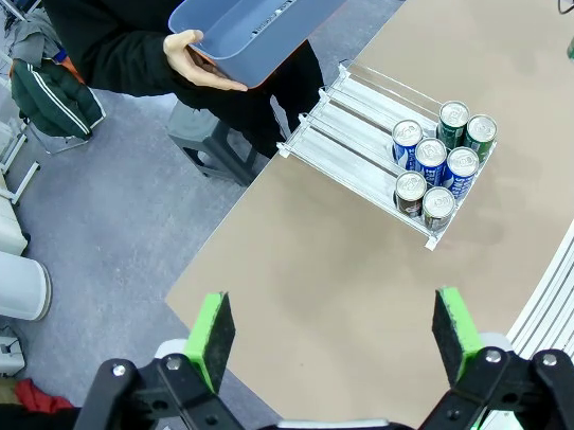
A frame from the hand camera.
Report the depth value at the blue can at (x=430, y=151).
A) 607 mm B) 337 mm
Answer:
A
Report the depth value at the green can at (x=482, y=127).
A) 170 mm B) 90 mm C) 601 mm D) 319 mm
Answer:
C
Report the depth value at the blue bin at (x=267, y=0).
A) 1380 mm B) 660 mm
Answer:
B
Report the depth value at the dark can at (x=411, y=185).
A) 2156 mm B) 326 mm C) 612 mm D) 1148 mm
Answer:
C
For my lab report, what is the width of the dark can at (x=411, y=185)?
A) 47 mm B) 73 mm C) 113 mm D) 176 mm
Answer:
A
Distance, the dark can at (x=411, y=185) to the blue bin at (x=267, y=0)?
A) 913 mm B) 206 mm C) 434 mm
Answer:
C
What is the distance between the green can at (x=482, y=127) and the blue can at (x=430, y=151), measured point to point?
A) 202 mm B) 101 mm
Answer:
B
